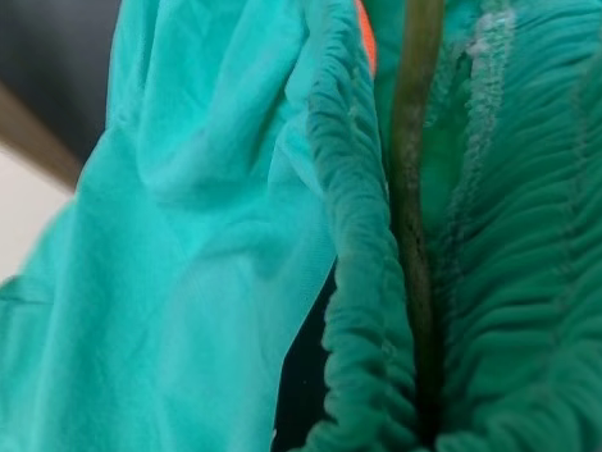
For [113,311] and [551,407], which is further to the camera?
[113,311]

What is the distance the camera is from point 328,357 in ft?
0.228

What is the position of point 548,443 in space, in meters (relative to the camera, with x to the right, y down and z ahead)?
(0.031, 0.027, 0.061)

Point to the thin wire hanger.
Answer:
[416,151]

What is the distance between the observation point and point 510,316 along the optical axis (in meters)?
0.077

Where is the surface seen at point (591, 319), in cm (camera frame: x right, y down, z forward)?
(4.1, 1.3, 6.9)

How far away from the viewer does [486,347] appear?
77mm

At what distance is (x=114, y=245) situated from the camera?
18.0cm

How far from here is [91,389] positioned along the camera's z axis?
0.175m

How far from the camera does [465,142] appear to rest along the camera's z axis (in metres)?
0.088

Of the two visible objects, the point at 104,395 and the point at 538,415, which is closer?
the point at 538,415

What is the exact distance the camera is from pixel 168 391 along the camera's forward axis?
156 millimetres

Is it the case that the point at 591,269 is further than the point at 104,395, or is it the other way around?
the point at 104,395

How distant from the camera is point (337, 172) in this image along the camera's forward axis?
7.3cm

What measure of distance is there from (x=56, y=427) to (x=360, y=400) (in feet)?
0.461

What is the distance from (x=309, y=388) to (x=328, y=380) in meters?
0.011
